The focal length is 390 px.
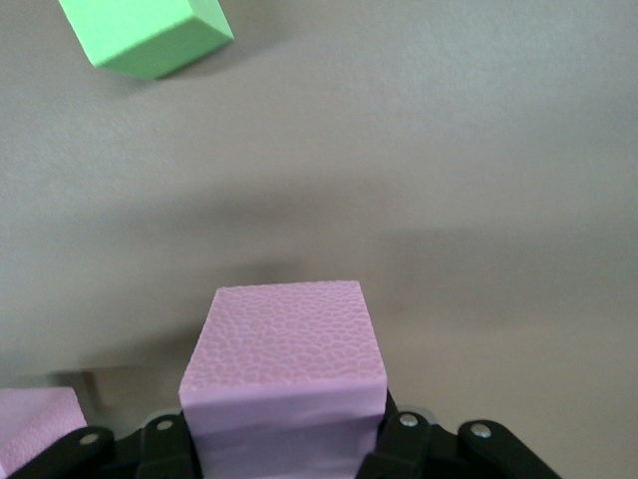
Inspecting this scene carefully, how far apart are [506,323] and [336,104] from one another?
0.19 m

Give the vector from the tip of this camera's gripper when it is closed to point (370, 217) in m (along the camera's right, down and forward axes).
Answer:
(0.044, -0.076, 0.095)

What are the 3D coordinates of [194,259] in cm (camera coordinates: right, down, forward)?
(-9.1, 1.4, 27.8)

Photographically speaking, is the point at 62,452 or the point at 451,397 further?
the point at 451,397

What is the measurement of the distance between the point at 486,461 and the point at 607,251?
0.22 m

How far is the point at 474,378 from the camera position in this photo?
28.5 centimetres

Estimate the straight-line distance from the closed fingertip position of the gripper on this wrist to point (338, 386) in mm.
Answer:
66

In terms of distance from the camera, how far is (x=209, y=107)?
9.80 inches

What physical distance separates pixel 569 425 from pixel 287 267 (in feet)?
0.80

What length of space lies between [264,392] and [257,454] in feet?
0.08

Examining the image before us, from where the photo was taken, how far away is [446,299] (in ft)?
0.89

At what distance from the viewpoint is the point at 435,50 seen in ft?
0.75

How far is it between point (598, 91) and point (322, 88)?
165 millimetres

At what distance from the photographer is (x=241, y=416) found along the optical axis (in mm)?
105

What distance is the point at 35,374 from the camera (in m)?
0.32

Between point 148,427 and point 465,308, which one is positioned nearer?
point 148,427

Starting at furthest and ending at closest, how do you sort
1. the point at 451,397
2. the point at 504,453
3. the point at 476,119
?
the point at 451,397
the point at 476,119
the point at 504,453

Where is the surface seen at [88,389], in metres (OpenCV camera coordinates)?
(-0.193, 0.123, 0.316)

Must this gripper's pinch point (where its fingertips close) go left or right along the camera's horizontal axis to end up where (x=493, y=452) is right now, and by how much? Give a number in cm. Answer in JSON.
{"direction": "right", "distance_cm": 5.4}

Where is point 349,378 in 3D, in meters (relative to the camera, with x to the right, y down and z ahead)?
(0.008, 0.037, 0.104)

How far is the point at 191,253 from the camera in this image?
0.28m

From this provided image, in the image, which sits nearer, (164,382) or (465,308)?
(465,308)

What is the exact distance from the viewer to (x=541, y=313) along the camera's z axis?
0.876 feet

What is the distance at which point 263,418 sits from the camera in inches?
4.15

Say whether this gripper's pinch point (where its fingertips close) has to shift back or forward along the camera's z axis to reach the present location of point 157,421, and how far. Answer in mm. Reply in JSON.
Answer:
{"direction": "back", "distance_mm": 51}

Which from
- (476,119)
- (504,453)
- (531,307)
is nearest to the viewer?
(504,453)

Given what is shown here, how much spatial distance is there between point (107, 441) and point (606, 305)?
11.75 inches
